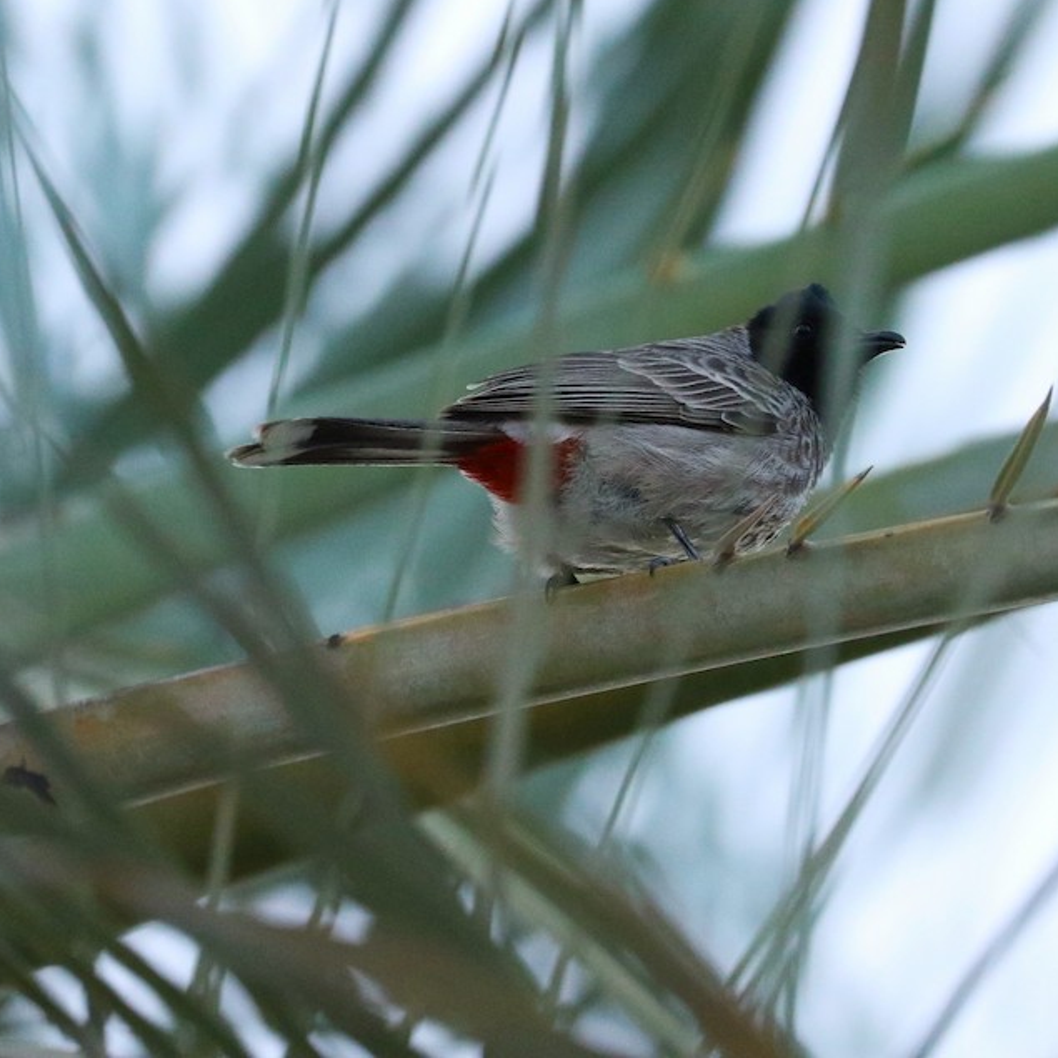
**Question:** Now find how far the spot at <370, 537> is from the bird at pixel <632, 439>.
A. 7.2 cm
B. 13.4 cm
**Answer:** B. 13.4 cm

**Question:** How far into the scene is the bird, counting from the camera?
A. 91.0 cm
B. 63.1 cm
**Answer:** A. 91.0 cm

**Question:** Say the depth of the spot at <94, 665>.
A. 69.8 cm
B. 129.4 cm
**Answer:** A. 69.8 cm

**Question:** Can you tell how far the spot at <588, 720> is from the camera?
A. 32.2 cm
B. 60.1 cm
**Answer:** B. 60.1 cm

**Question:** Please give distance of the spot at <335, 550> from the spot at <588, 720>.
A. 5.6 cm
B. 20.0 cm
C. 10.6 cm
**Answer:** B. 20.0 cm

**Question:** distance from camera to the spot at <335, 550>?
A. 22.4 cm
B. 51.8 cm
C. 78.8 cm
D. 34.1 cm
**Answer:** C. 78.8 cm

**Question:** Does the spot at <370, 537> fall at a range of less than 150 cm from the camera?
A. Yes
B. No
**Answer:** A. Yes

